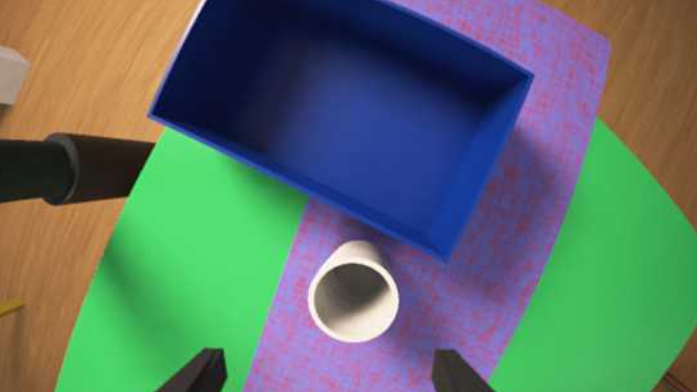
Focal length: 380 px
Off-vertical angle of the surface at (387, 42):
1°
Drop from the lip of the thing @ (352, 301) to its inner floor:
9.5cm
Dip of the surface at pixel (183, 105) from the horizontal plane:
90°
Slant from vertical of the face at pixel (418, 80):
90°
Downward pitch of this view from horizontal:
85°
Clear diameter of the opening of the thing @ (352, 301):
5.7cm
